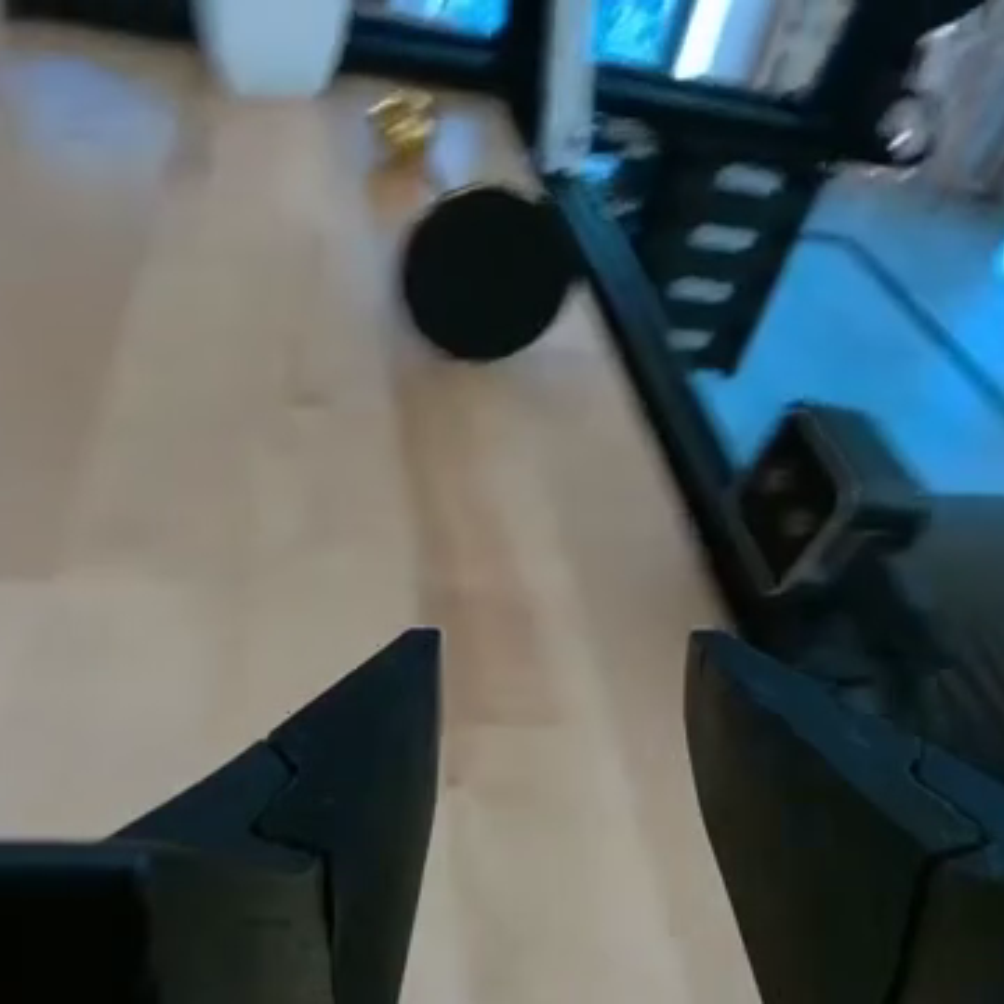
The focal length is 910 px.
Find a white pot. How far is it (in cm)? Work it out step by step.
Pixel: (274, 40)
Edge pixels: (202, 48), (341, 48)
Span in pixels = 341 − 202 = 139 px
True span ≈ 7.5 cm
Distance = focal length × true span ÷ span in pixels = 910 × 7.5 ÷ 139 = 49.1 cm
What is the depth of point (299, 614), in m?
0.24
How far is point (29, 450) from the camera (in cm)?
26.1
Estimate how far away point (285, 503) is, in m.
0.27
